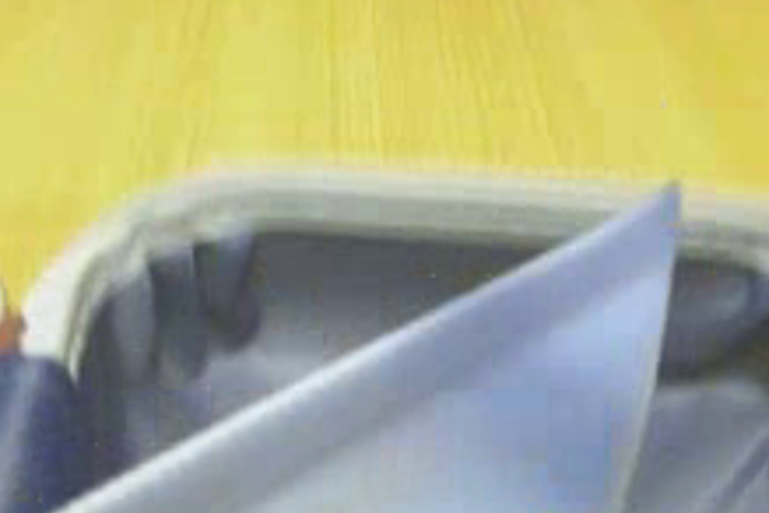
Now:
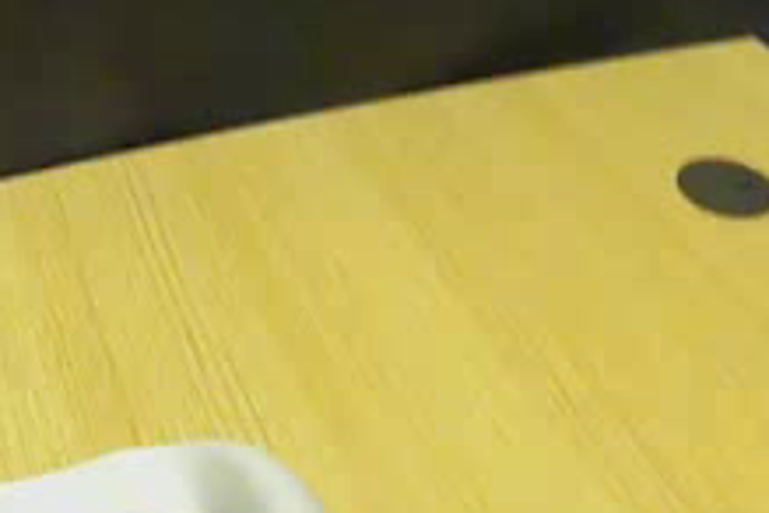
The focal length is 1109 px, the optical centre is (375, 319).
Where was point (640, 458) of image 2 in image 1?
out of view
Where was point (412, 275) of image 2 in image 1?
out of view
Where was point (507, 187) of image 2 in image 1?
out of view
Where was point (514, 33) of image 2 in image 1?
out of view
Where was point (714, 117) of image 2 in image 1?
out of view
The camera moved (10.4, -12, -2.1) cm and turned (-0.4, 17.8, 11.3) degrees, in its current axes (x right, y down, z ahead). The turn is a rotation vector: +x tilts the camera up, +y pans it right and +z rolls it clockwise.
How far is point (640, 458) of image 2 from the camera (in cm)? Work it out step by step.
Same point in image 1: out of view, so can't triangulate
Depth by eye ≈ 41.8 cm
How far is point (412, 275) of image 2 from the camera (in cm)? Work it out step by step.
Same point in image 1: out of view, so can't triangulate
Depth by eye ≈ 49.2 cm
